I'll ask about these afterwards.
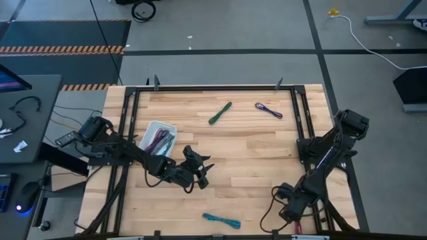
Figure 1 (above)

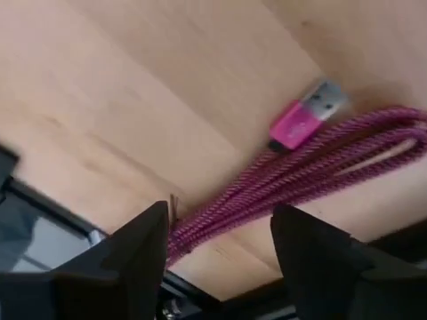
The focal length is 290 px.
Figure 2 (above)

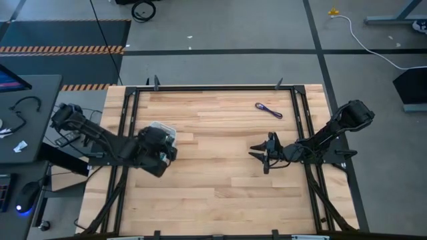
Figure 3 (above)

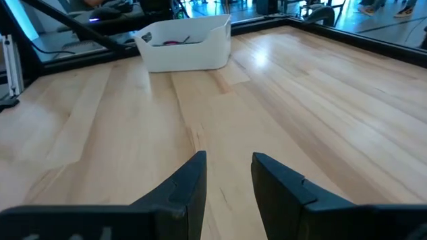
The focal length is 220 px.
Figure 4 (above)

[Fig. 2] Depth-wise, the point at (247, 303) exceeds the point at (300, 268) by 0.113 metres.
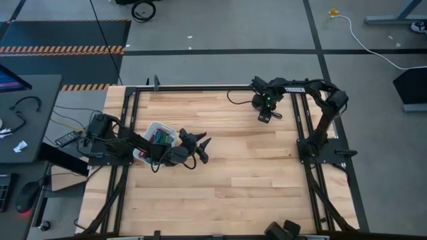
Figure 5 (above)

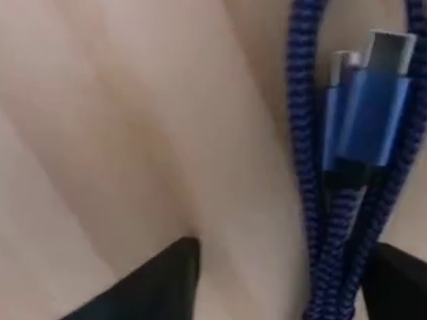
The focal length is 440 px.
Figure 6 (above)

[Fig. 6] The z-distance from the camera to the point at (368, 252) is 0.089 metres.
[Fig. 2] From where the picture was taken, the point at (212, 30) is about 0.098 metres away.
